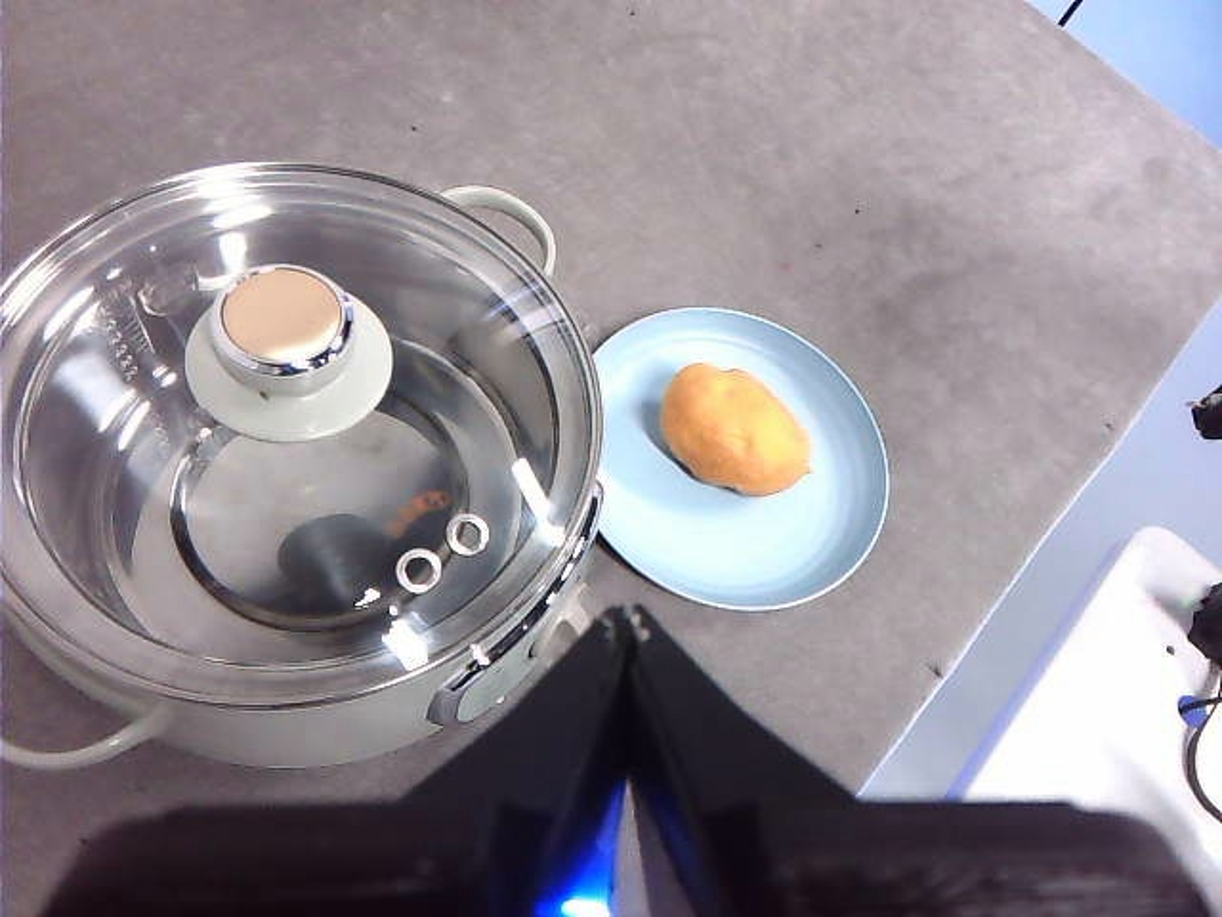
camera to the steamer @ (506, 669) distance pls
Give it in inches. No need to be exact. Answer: 14
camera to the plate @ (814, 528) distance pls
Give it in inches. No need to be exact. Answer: 21
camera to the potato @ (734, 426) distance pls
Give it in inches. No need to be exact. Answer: 19
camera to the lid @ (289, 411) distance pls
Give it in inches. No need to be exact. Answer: 12
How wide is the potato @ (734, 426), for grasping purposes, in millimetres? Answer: 94
